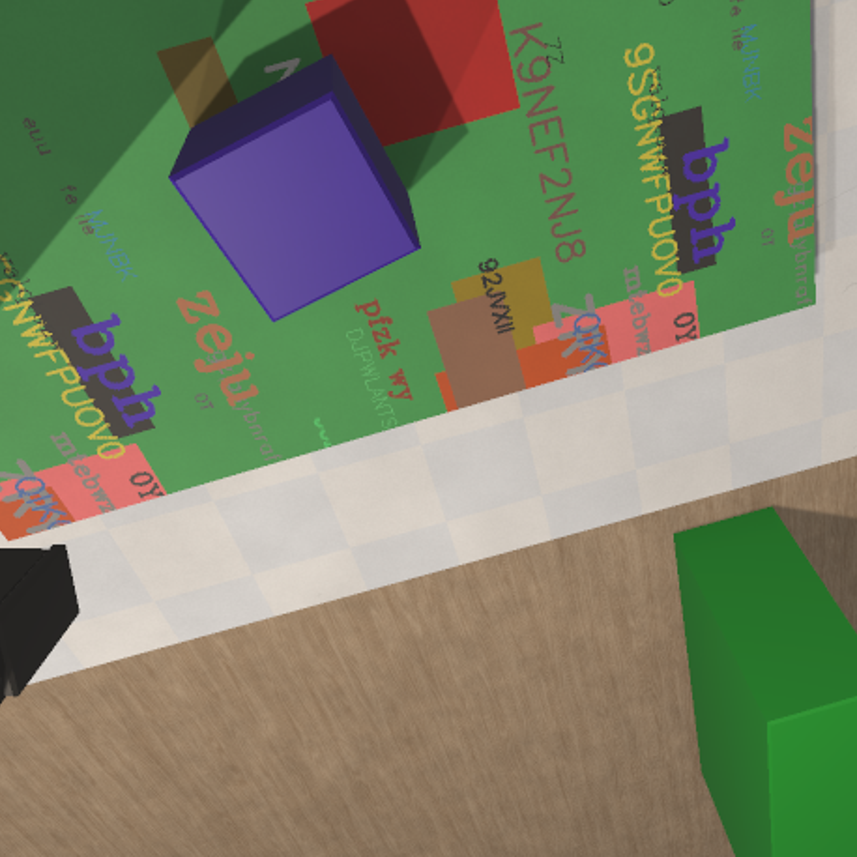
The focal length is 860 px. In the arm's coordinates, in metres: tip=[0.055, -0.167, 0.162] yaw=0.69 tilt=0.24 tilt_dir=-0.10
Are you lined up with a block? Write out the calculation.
Block: pixel (296, 189)
Spot straight below the gripper: (429, 200)
Offset right in the image ≈ -0.028 m
Offset up in the image ≈ 0.016 m
Image right, in the arm's axes = (cos(yaw), sin(yaw)) = (cos(0.69), sin(0.69)) = (0.771, 0.637)
Image up, in the arm's axes = (-sin(yaw), cos(yaw)) = (-0.637, 0.771)
Move = offset right × image right + offset up × image up = -0.028 × (0.771, 0.637) + 0.016 × (-0.637, 0.771) = (-0.032, -0.006) m
Goal = tip + move = (0.055, -0.167) + (-0.032, -0.006) = (0.023, -0.173) m
Distance to move = √((-0.032)² + (-0.006)²) = 0.033 m
Lined up (within 0.02 m)? 0.033 ≥ 0.02, so no
